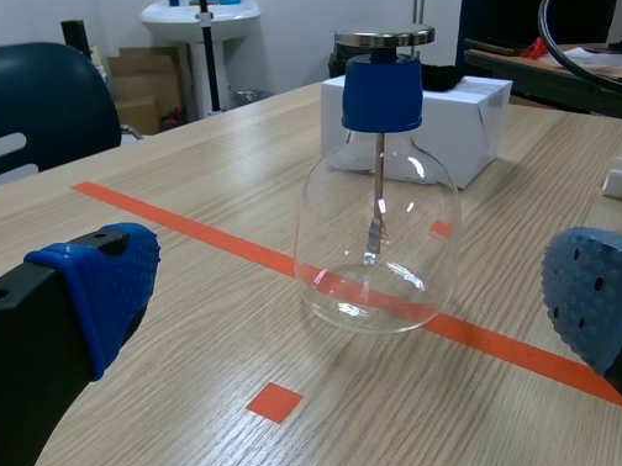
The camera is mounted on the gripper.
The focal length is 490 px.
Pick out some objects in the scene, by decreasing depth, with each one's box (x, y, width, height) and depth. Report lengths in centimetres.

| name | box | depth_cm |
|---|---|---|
| cardboard box | [120, 47, 64, 45] | 246.5 |
| cardboard box | [109, 54, 75, 62] | 235.3 |
| cardboard box | [115, 95, 45, 41] | 226.3 |
| white plastic part | [195, 11, 19, 17] | 122.4 |
| white box | [321, 76, 191, 113] | 41.6 |
| orange square sticker | [429, 221, 24, 17] | 24.2 |
| clear glass bottle | [295, 131, 165, 202] | 23.5 |
| orange square sticker | [247, 382, 55, 42] | 23.1 |

